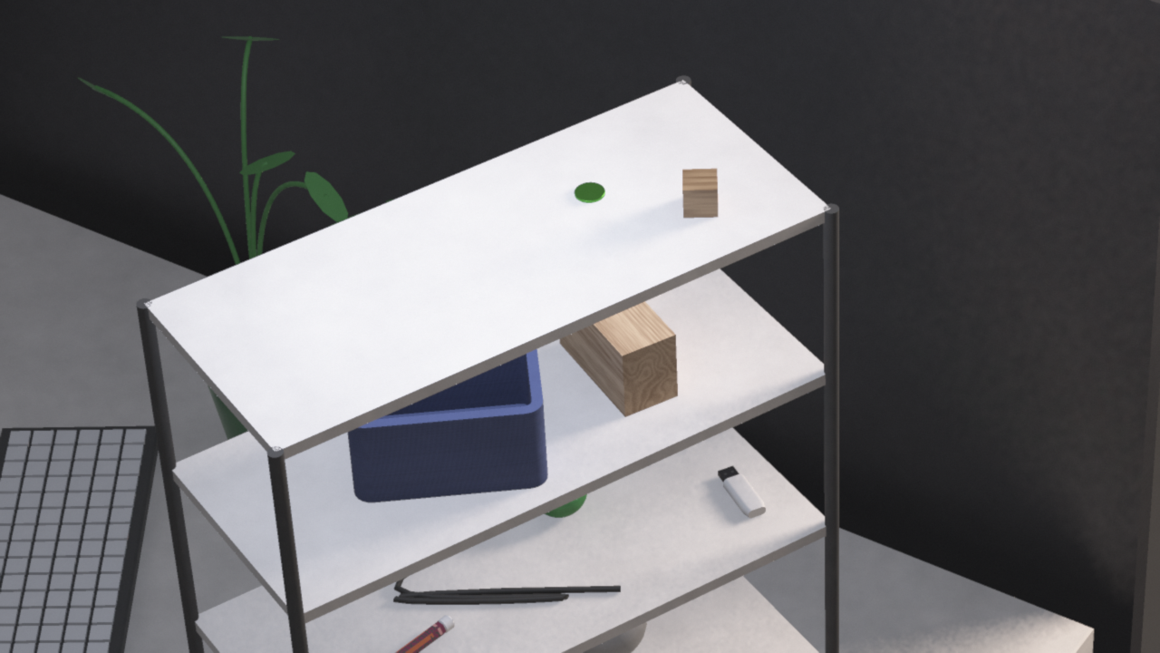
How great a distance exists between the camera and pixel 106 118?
3.331 meters

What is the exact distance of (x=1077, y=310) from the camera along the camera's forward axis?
9.206 ft

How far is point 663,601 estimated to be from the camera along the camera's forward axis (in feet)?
8.385

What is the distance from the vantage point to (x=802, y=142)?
2.867m

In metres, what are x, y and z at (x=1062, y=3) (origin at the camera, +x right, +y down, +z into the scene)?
(0.334, -0.224, 2.647)

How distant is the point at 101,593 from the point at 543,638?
55.9 centimetres

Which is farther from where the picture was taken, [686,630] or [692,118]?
[686,630]

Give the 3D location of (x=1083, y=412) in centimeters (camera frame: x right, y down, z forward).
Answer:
(37.7, 6.4, 286.3)

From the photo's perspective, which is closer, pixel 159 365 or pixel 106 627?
pixel 159 365

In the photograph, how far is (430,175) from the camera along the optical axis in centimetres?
313.0

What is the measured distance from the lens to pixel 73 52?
3.304 metres

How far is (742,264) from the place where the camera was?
298.1 centimetres

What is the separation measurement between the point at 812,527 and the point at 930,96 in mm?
356

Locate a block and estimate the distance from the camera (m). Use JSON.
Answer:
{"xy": [700, 192], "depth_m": 2.419}

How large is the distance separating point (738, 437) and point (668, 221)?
0.962ft

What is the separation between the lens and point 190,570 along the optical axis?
2.534m

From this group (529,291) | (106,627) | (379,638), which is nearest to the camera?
(529,291)

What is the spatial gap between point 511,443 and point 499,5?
63.7 cm
